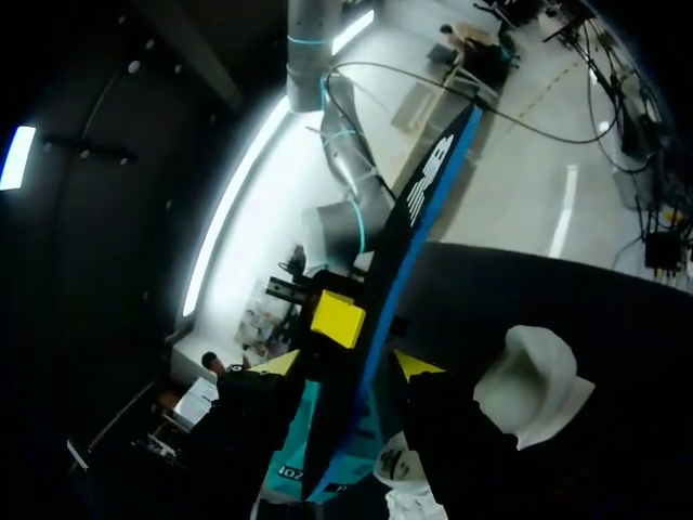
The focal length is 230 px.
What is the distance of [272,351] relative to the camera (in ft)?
10.428

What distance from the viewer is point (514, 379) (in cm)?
13.1

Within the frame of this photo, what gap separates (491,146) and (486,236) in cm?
133.6

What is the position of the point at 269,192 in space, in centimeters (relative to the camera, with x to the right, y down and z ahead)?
(-107.5, -100.7, 290.3)

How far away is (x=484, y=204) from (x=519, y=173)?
0.469 meters

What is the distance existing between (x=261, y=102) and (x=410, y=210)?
344.9 cm

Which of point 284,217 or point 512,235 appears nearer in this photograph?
point 512,235

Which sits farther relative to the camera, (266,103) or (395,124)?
(395,124)

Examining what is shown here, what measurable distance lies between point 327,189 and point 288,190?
531 mm

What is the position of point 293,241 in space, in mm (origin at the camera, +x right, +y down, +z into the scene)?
(-710, -327, 2978)

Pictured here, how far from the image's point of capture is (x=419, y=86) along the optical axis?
266.3 centimetres

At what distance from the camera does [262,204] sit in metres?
2.924

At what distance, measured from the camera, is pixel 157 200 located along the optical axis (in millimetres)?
2037

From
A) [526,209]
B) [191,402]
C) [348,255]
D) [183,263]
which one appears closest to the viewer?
[348,255]

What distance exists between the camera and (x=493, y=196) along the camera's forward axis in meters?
1.682

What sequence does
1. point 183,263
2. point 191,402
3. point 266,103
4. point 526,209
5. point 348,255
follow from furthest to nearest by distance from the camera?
1. point 183,263
2. point 266,103
3. point 191,402
4. point 526,209
5. point 348,255

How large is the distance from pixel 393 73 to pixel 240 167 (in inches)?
109.27

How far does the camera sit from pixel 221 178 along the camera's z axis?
263.0cm

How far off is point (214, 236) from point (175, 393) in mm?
2509

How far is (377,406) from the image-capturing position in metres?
0.449

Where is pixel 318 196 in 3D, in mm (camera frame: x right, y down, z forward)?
(-375, -908, 2904)

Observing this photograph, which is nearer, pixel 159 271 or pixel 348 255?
pixel 348 255

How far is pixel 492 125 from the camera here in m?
2.124
